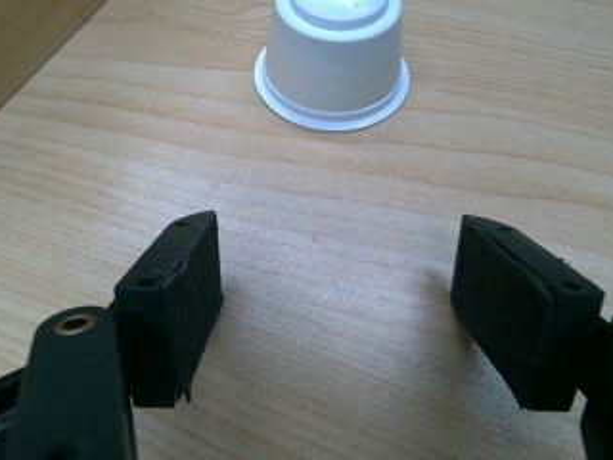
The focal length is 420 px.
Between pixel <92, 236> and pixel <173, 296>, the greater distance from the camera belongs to pixel <92, 236>.
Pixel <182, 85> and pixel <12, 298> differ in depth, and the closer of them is pixel <12, 298>.
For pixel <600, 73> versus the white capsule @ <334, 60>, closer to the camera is the white capsule @ <334, 60>.
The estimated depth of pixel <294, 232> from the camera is 11.6 centimeters.
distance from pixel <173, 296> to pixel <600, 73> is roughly 16.5 centimeters
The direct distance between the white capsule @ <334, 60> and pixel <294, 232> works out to 5.0 centimeters.
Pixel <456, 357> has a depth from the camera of 10.0 centimeters.
